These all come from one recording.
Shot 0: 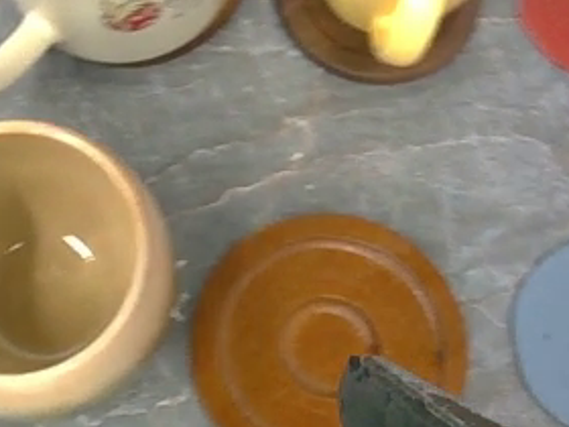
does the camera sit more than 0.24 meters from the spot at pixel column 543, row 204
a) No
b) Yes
b)
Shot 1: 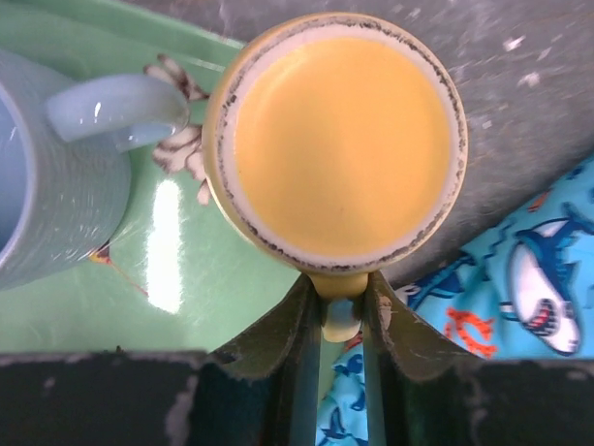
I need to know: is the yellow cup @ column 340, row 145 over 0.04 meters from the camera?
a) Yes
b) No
a)
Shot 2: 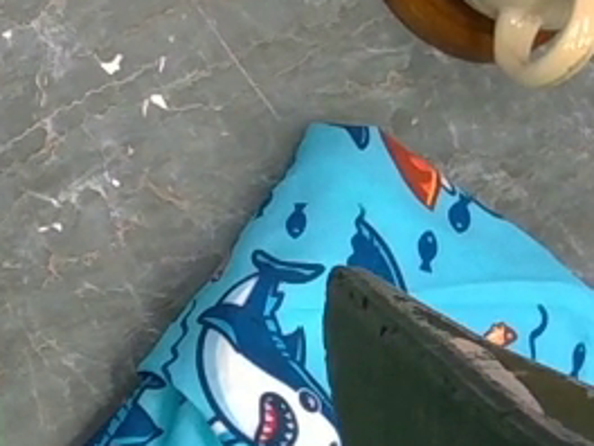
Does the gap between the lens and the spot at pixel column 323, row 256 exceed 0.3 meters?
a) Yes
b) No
a)
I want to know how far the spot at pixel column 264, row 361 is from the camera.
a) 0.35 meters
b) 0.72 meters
a)
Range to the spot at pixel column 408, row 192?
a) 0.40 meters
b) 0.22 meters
a)
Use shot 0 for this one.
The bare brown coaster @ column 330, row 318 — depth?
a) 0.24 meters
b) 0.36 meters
b)
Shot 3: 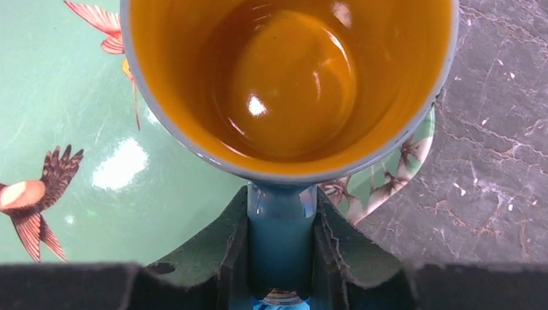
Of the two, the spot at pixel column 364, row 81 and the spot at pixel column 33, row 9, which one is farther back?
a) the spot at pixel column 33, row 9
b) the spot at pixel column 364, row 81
a)
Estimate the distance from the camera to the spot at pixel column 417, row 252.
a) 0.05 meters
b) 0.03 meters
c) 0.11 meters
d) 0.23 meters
d)
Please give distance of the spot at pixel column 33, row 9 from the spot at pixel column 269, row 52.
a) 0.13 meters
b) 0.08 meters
a)
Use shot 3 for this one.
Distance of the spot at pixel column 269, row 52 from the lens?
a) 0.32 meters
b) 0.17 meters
b)
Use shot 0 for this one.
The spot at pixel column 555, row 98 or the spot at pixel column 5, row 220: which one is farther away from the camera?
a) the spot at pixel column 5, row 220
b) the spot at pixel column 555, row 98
b)
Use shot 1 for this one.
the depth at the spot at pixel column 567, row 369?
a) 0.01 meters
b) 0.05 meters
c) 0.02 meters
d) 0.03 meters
d)
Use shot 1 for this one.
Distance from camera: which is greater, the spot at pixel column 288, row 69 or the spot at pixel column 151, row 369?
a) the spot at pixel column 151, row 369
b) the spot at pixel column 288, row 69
b)
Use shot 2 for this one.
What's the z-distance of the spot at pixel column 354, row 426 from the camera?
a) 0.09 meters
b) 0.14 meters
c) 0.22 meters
b)
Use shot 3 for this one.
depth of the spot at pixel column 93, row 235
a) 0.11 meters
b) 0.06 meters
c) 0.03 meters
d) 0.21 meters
d)
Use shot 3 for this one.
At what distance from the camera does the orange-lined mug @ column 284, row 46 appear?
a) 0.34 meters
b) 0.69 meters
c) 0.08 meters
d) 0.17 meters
d)
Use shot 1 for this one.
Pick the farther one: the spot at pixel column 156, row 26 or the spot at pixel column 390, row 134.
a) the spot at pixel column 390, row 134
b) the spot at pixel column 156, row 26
b)
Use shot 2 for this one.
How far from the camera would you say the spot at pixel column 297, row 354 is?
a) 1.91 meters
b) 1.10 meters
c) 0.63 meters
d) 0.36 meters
d)
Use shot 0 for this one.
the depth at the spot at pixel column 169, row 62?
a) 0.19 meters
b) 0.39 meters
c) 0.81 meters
b)
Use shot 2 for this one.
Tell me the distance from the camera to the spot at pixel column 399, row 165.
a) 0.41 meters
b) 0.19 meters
a)
